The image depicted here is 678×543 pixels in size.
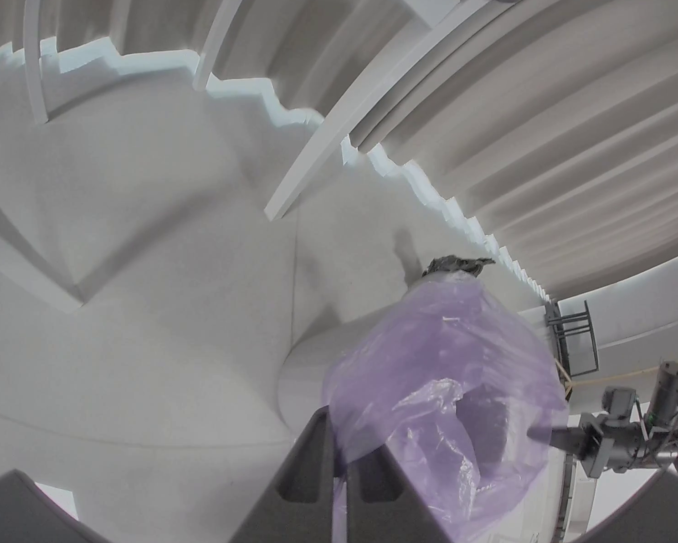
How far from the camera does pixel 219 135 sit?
40.1cm

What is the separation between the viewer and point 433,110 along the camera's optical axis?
548 mm

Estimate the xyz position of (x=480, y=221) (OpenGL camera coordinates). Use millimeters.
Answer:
(653, 237, -983)

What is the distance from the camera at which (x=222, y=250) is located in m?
0.336

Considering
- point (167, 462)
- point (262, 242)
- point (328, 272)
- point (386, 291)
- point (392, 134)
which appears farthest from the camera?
point (392, 134)

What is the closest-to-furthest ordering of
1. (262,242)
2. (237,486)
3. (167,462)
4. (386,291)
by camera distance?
(167,462), (237,486), (262,242), (386,291)

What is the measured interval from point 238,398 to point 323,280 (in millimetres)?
243

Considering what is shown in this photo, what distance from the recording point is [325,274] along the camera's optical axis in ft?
1.429

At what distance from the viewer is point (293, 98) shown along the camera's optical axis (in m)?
0.481

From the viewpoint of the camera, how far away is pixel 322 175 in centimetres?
53.4

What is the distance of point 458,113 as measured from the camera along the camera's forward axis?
520 millimetres

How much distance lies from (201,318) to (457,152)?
84.9cm

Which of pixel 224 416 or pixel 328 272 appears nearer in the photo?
pixel 224 416

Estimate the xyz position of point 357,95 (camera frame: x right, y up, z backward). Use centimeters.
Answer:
(2.1, 18.4, -21.4)

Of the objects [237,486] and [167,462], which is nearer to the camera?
[167,462]

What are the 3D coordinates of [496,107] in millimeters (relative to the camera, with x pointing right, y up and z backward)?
(469, 491, -541)

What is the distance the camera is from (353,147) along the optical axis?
0.593 meters

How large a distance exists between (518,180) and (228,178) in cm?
92.0

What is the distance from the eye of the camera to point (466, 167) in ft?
2.313

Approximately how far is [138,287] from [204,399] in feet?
0.561

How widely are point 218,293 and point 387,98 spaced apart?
547 mm

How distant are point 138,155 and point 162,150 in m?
0.043

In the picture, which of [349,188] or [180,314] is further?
[349,188]
